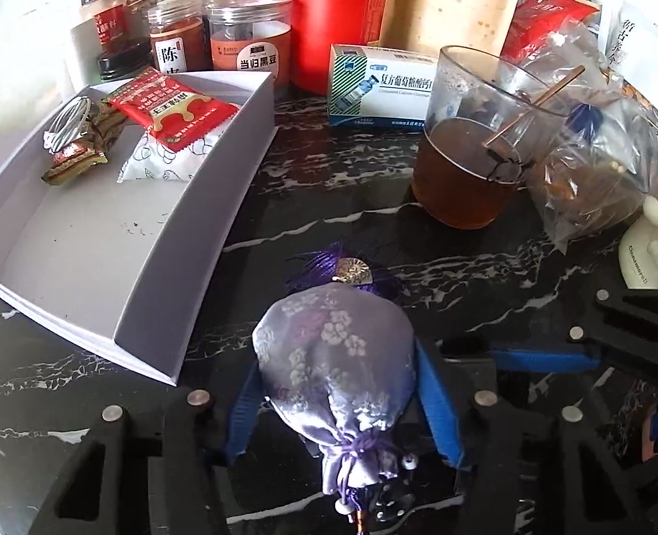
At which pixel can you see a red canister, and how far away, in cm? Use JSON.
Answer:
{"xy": [338, 26], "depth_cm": 23.0}

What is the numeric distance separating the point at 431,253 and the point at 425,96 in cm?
15.8

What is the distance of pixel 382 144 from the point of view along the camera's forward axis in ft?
0.858

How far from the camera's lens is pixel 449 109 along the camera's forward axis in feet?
0.483

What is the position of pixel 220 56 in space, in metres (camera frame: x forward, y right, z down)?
(0.237, -0.110, -0.205)

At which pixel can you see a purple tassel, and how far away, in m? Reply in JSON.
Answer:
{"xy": [343, 266], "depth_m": 0.142}

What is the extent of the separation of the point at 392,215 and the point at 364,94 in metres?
0.122

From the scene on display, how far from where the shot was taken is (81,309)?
15.3 centimetres

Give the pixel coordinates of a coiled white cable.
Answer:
[67,124]

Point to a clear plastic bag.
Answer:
(598, 171)

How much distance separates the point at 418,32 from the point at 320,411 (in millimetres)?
345

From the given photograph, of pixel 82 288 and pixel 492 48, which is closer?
pixel 82 288

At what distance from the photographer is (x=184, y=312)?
0.149 metres

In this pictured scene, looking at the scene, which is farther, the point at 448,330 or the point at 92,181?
the point at 92,181

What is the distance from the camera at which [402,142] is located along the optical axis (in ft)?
0.872

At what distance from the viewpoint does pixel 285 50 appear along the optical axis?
253mm

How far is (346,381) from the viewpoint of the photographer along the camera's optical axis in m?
0.093

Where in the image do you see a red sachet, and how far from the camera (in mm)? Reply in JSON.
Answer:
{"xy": [172, 106], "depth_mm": 188}

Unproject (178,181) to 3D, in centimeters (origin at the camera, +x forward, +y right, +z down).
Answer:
(21.4, -11.9, -6.6)

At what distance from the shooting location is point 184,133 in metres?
0.182

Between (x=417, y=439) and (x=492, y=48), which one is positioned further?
(x=492, y=48)

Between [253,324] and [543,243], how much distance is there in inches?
9.17

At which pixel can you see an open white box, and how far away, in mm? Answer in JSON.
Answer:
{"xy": [197, 241], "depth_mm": 156}
